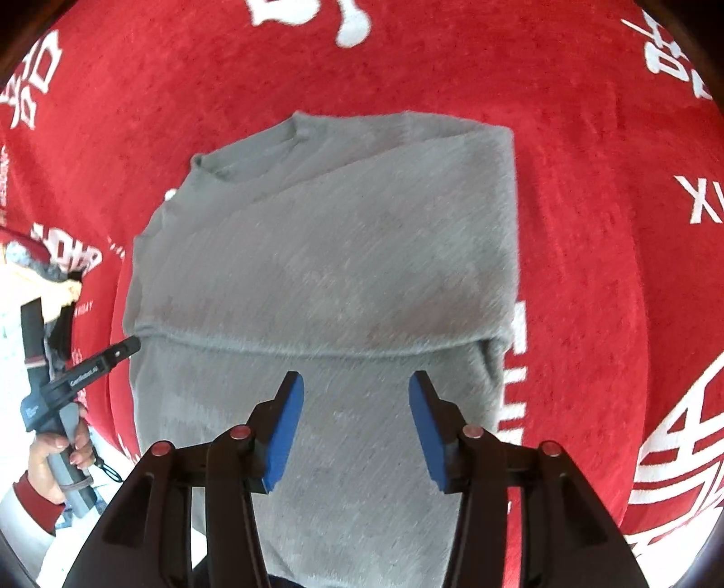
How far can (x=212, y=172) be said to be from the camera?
0.812ft

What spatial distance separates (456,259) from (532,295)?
50 millimetres

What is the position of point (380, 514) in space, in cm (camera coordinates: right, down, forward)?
(1.5, 13.2, 14.4)

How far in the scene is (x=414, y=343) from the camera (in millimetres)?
152

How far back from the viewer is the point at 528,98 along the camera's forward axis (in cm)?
14.2

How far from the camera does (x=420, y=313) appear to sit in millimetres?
154

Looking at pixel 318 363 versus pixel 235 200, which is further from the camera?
pixel 235 200

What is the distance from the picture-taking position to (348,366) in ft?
0.545

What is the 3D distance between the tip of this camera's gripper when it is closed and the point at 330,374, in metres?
0.045

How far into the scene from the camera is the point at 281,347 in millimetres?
182

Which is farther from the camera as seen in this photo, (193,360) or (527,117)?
(193,360)

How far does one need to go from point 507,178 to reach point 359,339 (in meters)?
0.139

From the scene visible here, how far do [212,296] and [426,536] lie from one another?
0.244 metres

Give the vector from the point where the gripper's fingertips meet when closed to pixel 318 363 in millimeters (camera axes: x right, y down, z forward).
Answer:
(-25, -2, 45)

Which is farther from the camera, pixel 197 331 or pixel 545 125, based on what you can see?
pixel 197 331

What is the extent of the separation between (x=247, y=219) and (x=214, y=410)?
165 millimetres

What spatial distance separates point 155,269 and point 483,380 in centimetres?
35.0

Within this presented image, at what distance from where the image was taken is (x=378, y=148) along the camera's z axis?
0.181 m

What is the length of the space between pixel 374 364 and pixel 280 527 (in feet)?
0.546

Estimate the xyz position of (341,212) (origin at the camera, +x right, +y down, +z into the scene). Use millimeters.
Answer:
(-10, -65, 180)

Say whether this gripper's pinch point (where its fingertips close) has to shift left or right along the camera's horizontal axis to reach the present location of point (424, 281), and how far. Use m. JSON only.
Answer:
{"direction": "right", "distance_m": 0.037}

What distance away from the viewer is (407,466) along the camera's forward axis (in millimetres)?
144

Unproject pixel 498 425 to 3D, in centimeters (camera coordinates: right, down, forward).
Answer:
(8.0, 6.6, 13.3)

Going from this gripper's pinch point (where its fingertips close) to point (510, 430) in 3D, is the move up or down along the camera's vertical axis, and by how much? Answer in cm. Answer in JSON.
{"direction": "down", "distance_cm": 3.3}

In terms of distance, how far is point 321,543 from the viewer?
0.156m
